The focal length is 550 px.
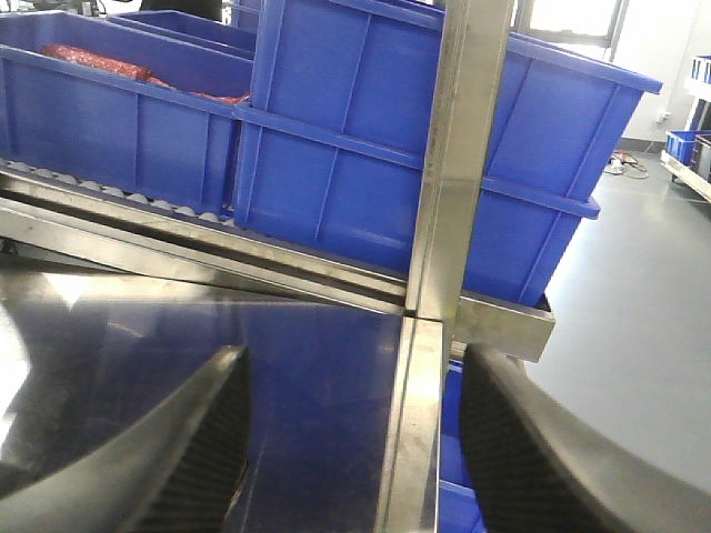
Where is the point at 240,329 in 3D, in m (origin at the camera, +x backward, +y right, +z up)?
(-0.626, -0.131, -0.092)

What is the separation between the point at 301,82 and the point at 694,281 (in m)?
2.771

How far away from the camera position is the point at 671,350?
2.087 meters

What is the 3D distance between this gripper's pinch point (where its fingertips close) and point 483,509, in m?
0.035

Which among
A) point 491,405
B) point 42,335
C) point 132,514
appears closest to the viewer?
point 132,514

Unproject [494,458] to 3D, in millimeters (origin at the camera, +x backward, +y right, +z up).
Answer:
(-72, 18, -27)

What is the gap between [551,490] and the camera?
7.5 cm

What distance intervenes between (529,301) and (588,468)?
0.682 metres

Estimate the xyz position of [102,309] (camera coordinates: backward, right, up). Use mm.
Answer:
(-630, -288, -69)

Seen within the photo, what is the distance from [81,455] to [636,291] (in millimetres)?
2691

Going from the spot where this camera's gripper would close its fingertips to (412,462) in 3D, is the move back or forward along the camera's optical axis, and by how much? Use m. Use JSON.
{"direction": "forward", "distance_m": 0.350}

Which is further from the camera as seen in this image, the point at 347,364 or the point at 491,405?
the point at 347,364

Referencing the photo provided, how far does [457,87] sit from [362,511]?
0.405m

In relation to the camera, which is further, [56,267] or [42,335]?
[56,267]

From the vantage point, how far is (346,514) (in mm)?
410

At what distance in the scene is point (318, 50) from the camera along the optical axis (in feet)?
2.157

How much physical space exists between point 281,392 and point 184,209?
0.399m

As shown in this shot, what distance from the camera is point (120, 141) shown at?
78.8cm

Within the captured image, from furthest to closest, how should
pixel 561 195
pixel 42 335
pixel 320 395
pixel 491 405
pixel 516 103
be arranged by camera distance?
pixel 561 195
pixel 516 103
pixel 42 335
pixel 320 395
pixel 491 405

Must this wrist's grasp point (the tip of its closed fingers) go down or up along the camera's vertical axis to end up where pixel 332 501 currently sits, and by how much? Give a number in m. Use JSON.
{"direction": "down", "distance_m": 0.162}

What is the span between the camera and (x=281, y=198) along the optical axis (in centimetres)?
74.7

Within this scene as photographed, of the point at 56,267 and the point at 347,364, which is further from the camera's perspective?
the point at 56,267

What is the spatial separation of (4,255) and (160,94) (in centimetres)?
29.0

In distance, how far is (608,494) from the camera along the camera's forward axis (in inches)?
2.63

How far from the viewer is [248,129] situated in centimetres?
70.7

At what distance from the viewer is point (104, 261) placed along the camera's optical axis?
28.22 inches

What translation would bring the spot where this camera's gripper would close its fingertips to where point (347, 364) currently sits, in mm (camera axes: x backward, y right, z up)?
(-459, -9, -92)
